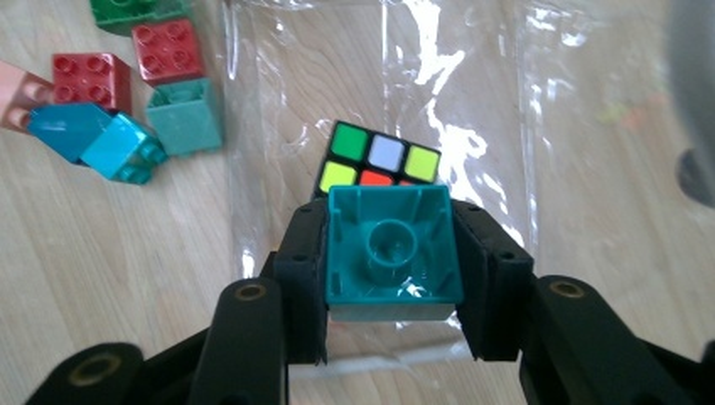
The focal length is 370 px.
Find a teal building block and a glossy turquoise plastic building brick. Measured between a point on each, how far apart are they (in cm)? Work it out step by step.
Teal building block: pixel (125, 152), depth ≈ 19.0 cm
Glossy turquoise plastic building brick: pixel (393, 280), depth ≈ 8.8 cm
Difference in the image plane ≈ 13.7 cm
Depth difference = 19.0 - 8.8 = 10.2 cm
Straight-line distance = sqrt(difference in the image plane^2 + depth difference^2) = sqrt(13.7^2 + 10.2^2) = 17.1 cm
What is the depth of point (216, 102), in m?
0.221
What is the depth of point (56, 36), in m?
0.217
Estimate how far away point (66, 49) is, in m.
0.217
